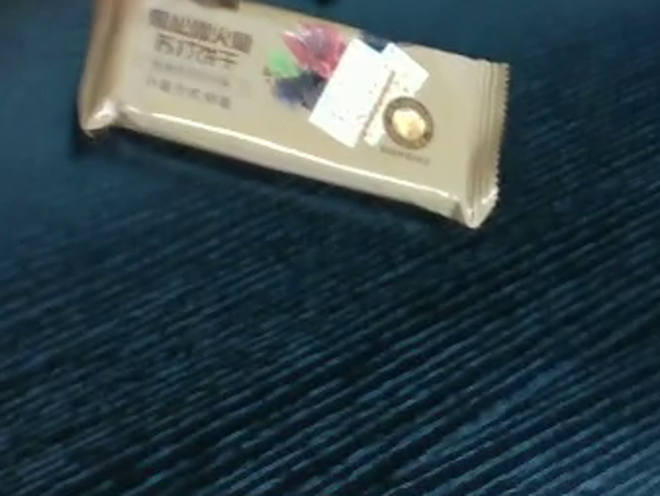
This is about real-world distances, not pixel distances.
Checking: how far is point (657,146) from point (91,269)? Answer in a sentence. Measured point to point, point (657,146) and point (91,269) are 8.5 inches apart.
Does point (425,422) or point (608,55) sit farther from the camera? Answer in a sentence. Given point (425,422) and point (608,55), the farther one from the lens is point (608,55).
When you look at this photo, can you tell me which of the two, point (657,146) or point (91,269), is positioned farther away from the camera that took it? Answer in a sentence. Depth comparison of point (657,146) and point (91,269): the farther is point (657,146).
Need depth of the black table @ (359,428) from the camera. Answer in a sentence. The camera is separated from the black table @ (359,428) by 14.3 inches.
Point (208,65) — depth? Answer in a sentence. By my estimate, point (208,65) is 14.9 inches from the camera.
Point (16,420) is how far from the camera? Answer in a sentence. By my estimate, point (16,420) is 13.1 inches from the camera.
